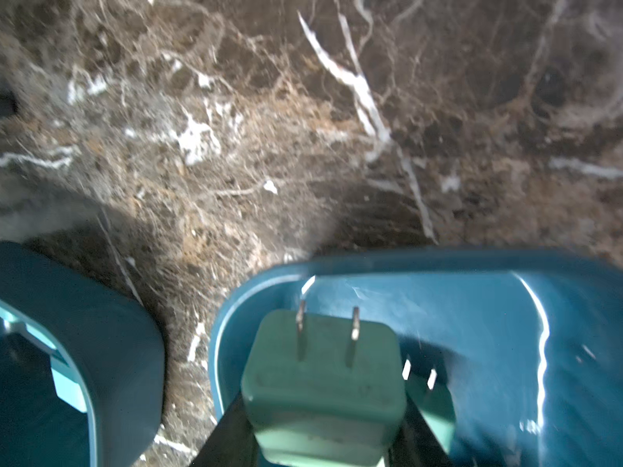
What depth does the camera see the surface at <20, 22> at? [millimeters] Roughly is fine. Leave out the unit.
218
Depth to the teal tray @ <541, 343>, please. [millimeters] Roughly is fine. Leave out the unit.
127
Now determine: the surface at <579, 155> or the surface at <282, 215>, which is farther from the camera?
surface at <282, 215>
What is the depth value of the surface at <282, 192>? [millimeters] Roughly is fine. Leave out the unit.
163
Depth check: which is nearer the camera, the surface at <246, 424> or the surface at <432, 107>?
surface at <246, 424>
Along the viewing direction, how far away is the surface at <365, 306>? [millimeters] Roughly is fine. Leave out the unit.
155
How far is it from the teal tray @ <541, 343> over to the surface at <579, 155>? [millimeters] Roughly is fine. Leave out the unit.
84
